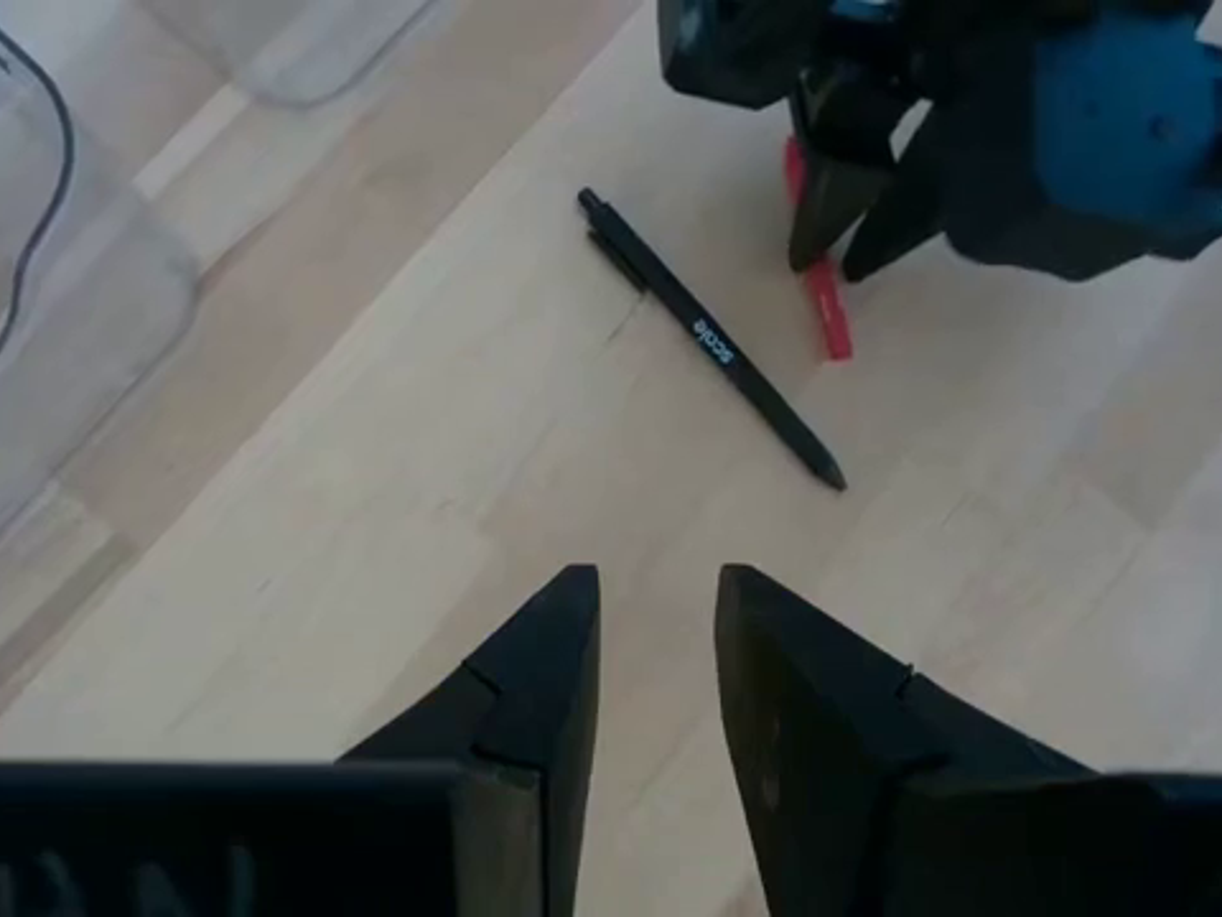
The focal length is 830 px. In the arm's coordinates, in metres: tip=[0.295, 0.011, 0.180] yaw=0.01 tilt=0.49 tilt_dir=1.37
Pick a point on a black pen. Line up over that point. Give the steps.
Black pen: at (632, 255)
Where the gripper would land: (556, 589)
Offset right in the picture: about 0.026 m
Offset up in the picture: about 0.122 m
Picture right, in the arm's axes = (cos(yaw), sin(yaw)) = (cos(0.01), sin(0.01)) = (1.000, 0.010)
Picture up, in the arm's axes = (-sin(yaw), cos(yaw)) = (-0.010, 1.000)
Move = offset right * picture right + offset up * picture up = 0.026 * (1.000, 0.010) + 0.122 * (-0.010, 1.000) = (0.025, 0.122) m
Goal = tip + move = (0.295, 0.011) + (0.025, 0.122) = (0.320, 0.133) m
Distance to move = sqrt(0.025^2 + 0.122^2) = 0.125 m
Lined up already (within 0.02 m)? 0.125 >= 0.02, so no
